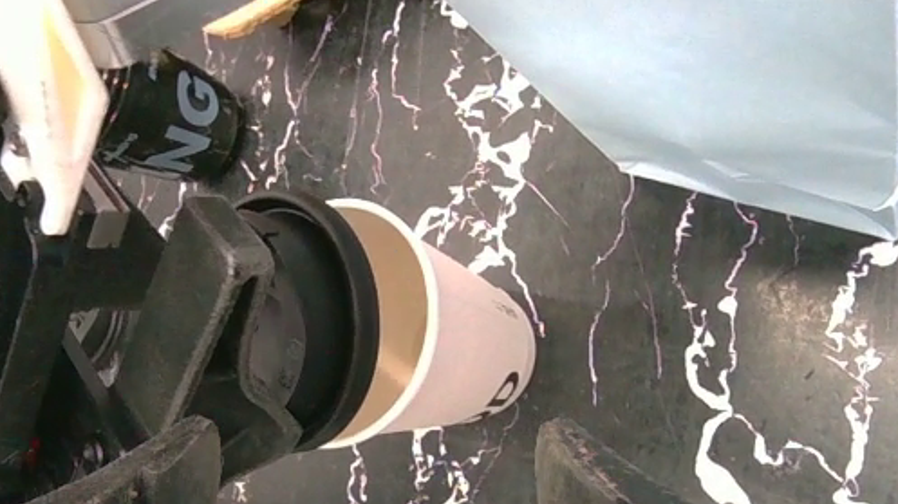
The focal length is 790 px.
The dark cup appears at a camera distance of 0.43 metres.
In the left-right direction, the dark cup is displaced from the claw by 0.12 metres to the left.
